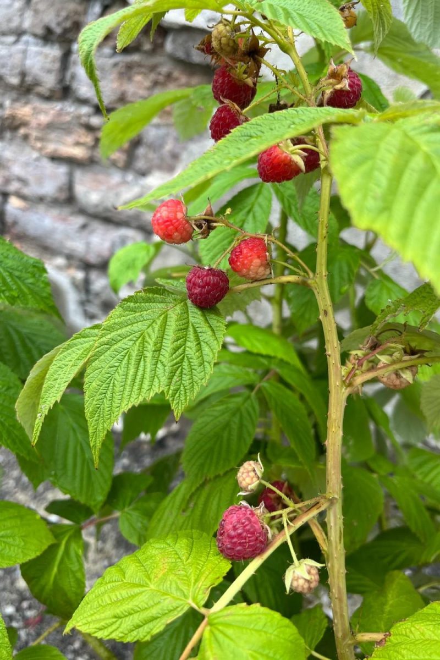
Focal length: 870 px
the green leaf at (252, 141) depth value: 31 cm
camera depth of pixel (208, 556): 41 cm
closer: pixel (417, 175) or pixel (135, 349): pixel (417, 175)
